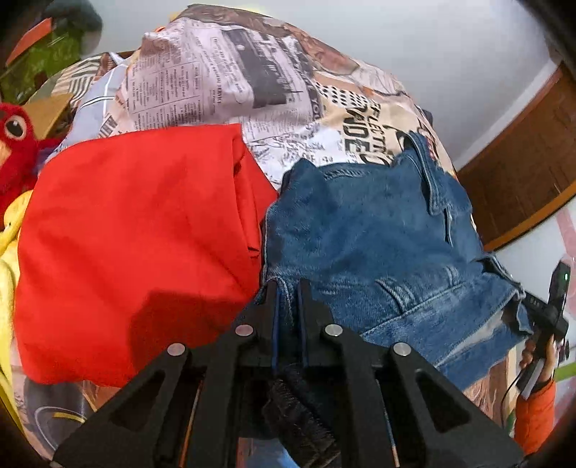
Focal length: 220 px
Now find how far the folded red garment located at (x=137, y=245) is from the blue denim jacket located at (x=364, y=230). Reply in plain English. distance from the blue denim jacket located at (x=364, y=230) to the folded red garment located at (x=137, y=245) is roughly 17.8cm
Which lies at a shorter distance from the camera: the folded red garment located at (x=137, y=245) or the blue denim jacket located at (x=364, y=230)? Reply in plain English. Looking at the folded red garment located at (x=137, y=245) and the blue denim jacket located at (x=364, y=230), the camera sits closer to the folded red garment.
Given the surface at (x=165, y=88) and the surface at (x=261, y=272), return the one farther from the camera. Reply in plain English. Of the surface at (x=165, y=88) and the surface at (x=261, y=272), the one farther from the camera is the surface at (x=165, y=88).
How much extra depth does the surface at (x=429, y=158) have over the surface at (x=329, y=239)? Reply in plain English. Subtracting the depth of the surface at (x=329, y=239) from that of the surface at (x=429, y=158) gives 6.0cm.
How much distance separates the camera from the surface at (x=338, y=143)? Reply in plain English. The image puts the surface at (x=338, y=143) at a depth of 30.3cm.
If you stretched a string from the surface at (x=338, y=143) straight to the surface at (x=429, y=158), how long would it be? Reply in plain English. The distance from the surface at (x=338, y=143) to the surface at (x=429, y=158) is 13.4cm.
